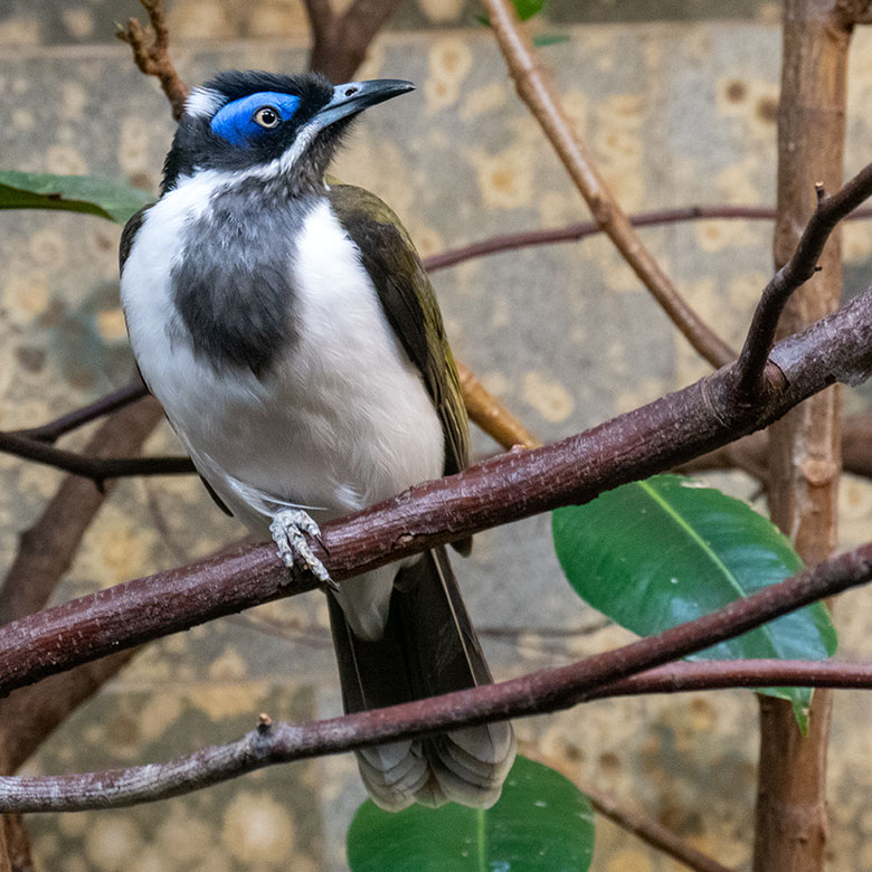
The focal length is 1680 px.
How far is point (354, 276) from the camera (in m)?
0.57
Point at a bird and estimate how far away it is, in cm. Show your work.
Position in the image: (315, 389)
Opposite edges: (215, 76), (444, 803)
Size in pixels = √((444 − 215)² + (803 − 76)²) = 762 px
True size ≈ 26.8 cm
Distance = focal length × true size / size in pixels = 1680 × 26.8 / 762 = 59.1 cm
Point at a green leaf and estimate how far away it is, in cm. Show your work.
Position in the image: (686, 567)
Opposite edges: (559, 509), (834, 638)
Size in pixels = √((834 − 559)² + (638 − 509)²) = 304 px
True size ≈ 10.4 cm
Distance = focal length × true size / size in pixels = 1680 × 10.4 / 304 = 57.5 cm
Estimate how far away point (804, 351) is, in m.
0.45
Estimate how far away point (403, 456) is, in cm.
59.7
